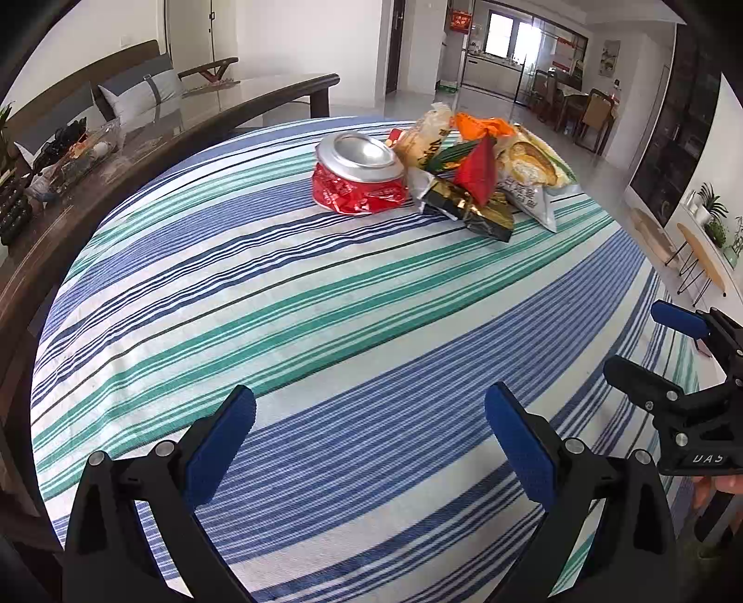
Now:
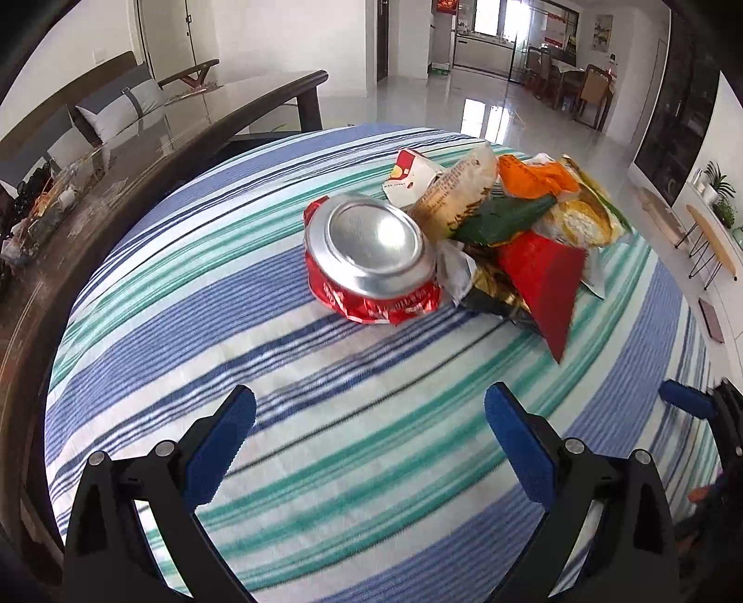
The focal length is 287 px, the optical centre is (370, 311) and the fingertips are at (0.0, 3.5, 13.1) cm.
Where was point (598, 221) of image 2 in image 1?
[543, 169]
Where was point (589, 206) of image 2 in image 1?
[536, 159]
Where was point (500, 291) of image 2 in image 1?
[453, 196]
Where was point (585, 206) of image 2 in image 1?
[532, 158]
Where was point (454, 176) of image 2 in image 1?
[420, 122]
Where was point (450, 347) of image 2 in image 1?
[415, 236]
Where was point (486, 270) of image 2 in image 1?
[443, 182]
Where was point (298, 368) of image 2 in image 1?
[297, 238]
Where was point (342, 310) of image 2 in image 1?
[334, 207]
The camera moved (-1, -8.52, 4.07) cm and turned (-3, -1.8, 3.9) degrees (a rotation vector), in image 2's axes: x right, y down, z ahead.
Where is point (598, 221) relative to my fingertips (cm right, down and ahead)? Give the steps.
In image 1: (543, 169)
Lens distortion: too large to triangulate
Depth by eye: about 14.8 cm
Right of the camera: about 16.1 cm
Down from the camera: about -6.4 cm
Offset = (right, down, depth) - fingertips = (16.1, -6.4, 14.8) - (0.0, 3.5, 13.1) = (16.1, -9.9, 1.7) cm
Would closing now pinch that exact spot? no
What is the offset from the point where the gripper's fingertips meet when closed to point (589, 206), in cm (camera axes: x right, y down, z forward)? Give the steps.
In image 1: (536, 159)
Lens distortion: too large to triangulate
Depth by eye: about 15.1 cm
Right of the camera: about 15.8 cm
Down from the camera: about -7.6 cm
Offset = (right, down, depth) - fingertips = (15.8, -7.6, 15.1) - (0.0, 3.5, 13.1) = (15.8, -11.1, 2.0) cm
Would closing now pinch that exact spot? no
